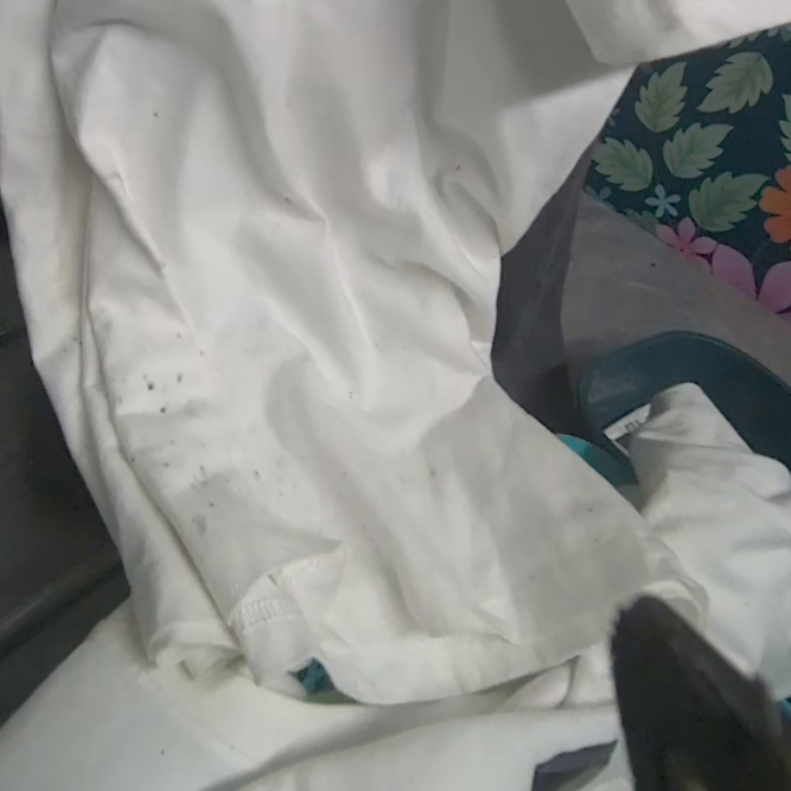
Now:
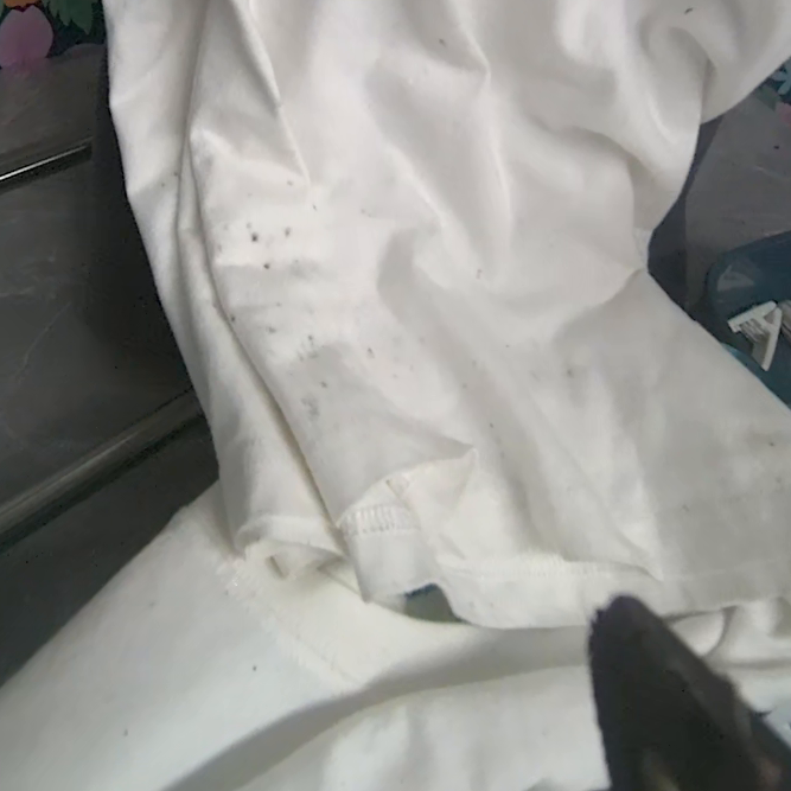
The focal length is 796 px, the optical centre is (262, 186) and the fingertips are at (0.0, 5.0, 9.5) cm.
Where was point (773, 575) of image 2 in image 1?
[601, 623]
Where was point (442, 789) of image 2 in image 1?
out of view
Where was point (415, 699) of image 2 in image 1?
[302, 765]
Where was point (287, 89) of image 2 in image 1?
[168, 254]
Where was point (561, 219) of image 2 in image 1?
[410, 340]
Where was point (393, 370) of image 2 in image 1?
[278, 489]
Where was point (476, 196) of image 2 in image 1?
[337, 327]
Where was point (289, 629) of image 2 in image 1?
[194, 718]
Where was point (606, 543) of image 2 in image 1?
[463, 616]
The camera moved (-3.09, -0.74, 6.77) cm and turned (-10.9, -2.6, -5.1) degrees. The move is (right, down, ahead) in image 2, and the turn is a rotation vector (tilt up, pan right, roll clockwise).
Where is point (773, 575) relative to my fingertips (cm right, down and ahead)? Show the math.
Same point in image 1: (601, 623)
Lens distortion: small
With the camera's turn undone = (601, 623) rotated by (10.9, 2.6, 5.1) degrees = (583, 476)
Parallax in x = 583 − 773 = -190 px
Pixels from centre = 583 − 262 = 321 px
Depth = (focal length × move right − pixels from centre × move ahead) / parallax = (796 × (-3.09) − 321 × 6.77) / (-190) = (-2459.64 − 2173.17) / (-190) = -4632.81 / (-190) = 24.4 cm
Right of the camera ≈ 15.8 cm
Down from the camera ≈ 11.2 cm
Offset = (right, down, depth) − fingertips = (15.8, 11.2, 24.4) − (0.0, 5.0, 9.5) = (15.8, 6.2, 14.9) cm
Is that point where the fingertips would close? no
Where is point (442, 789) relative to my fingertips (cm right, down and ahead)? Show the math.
Same point in image 1: out of view, so can't triangulate
Depth by eye ≈ 20.7 cm
Right of the camera ≈ 4.7 cm
Down from the camera ≈ 14.7 cm
Offset = (right, down, depth) − fingertips = (4.7, 14.7, 20.7) − (0.0, 5.0, 9.5) = (4.7, 9.7, 11.2) cm
Is that point where the fingertips would close? no
